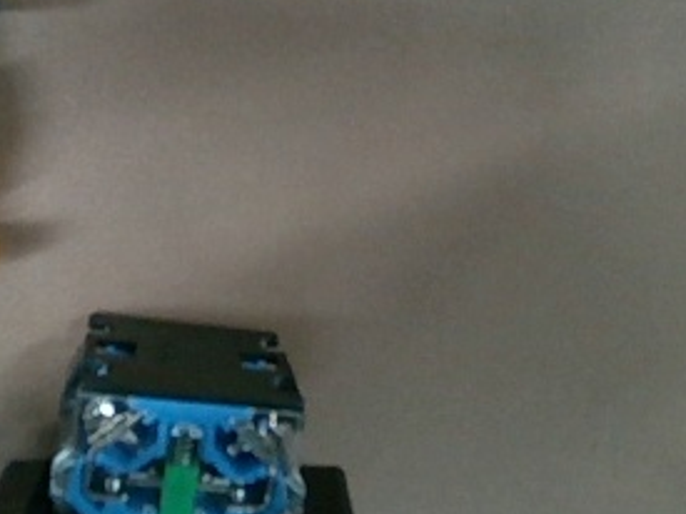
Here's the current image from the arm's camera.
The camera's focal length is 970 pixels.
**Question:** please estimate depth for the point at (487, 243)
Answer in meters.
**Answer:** ~0.168 meters

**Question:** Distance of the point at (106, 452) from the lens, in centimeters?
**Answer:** ~13.3 centimeters

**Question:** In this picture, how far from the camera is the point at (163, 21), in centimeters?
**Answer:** ~14.5 centimeters

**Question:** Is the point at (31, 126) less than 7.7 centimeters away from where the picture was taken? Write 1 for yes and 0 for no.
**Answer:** 0

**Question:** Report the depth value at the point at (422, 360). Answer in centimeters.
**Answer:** ~17.3 centimeters

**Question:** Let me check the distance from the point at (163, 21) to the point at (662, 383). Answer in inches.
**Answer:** ~4.4 inches

